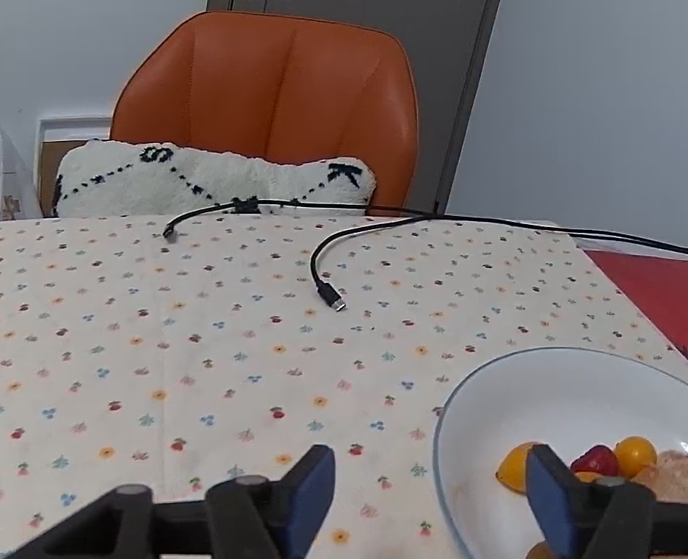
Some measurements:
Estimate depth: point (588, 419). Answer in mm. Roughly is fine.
Point (588, 419) sits 280 mm from the camera.

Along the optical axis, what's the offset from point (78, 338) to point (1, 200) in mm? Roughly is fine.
Relative to point (78, 338), point (1, 200) is further back by 966 mm.

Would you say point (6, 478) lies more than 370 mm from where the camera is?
No.

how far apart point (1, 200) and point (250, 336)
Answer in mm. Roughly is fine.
Taking depth into account, point (1, 200) and point (250, 336) are 1321 mm apart.

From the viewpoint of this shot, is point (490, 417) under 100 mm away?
No.

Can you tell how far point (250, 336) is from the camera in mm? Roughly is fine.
Seen from the camera, point (250, 336) lies at a depth of 337 mm.

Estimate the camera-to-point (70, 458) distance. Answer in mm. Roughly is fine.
From where the picture was taken, point (70, 458) is about 231 mm away.

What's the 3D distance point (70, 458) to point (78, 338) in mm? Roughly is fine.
The distance of point (70, 458) from point (78, 338) is about 97 mm.

